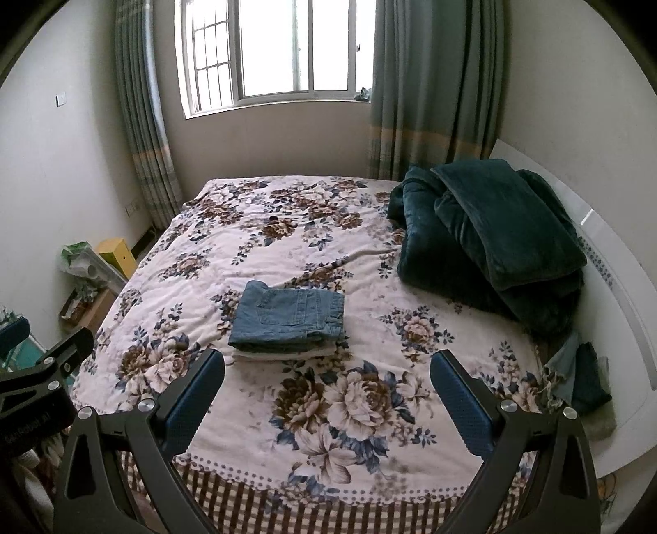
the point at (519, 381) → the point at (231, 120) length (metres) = 2.18
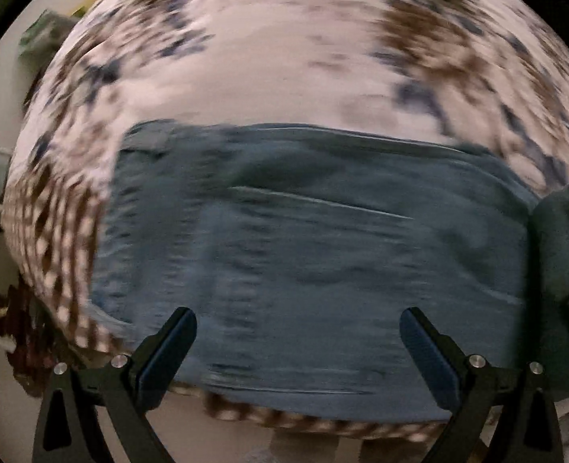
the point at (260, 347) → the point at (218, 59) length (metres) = 0.24
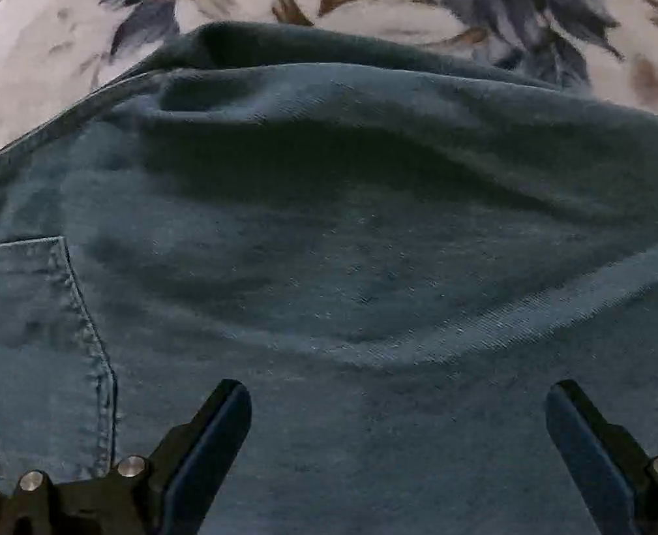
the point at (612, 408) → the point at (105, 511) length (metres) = 0.17
